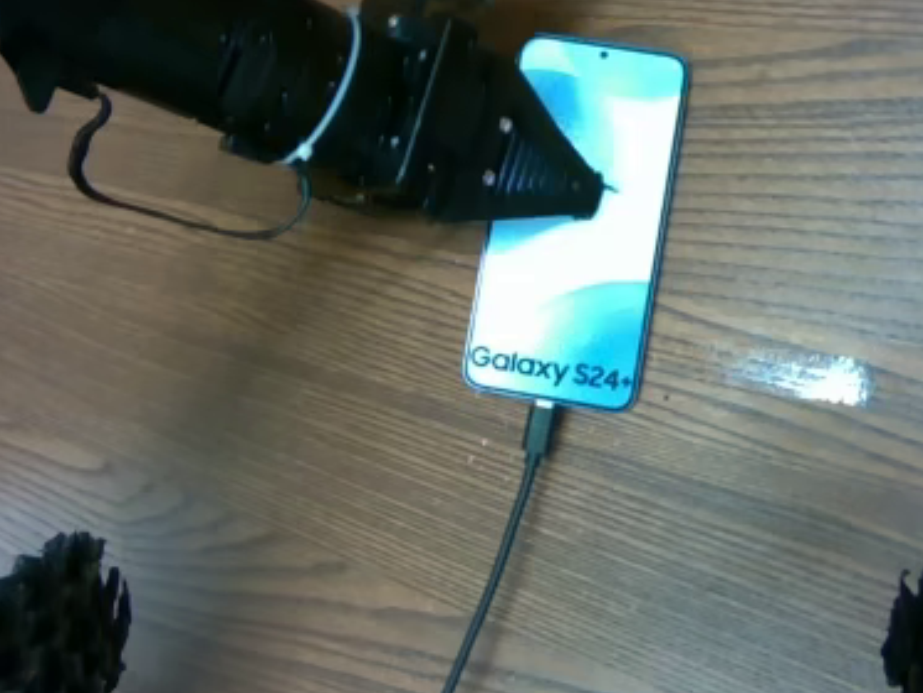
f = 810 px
lateral gap from the jaws to the phone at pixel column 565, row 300: Right: 1.5 cm.
the phone z-depth: 36.0 cm.
